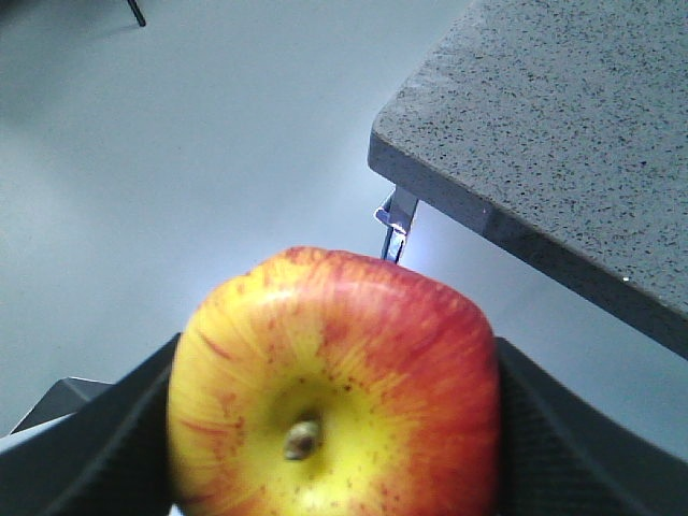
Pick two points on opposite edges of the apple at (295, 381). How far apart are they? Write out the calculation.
Real span ≈ 5.9 cm
Edge pixels: (170, 381), (498, 381)
Apparent span = 498 − 170 = 328 px
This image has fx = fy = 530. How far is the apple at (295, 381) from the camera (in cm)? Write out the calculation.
Distance from the camera = focal length × real span ÷ apparent span = 530 × 5.9 ÷ 328 = 9.5 cm
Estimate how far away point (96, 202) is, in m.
1.24
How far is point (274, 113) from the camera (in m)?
1.33
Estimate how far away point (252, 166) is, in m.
1.27
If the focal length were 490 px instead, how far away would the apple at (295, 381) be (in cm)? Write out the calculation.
Distance from the camera = focal length × real span ÷ apparent span = 490 × 5.9 ÷ 328 = 8.8 cm
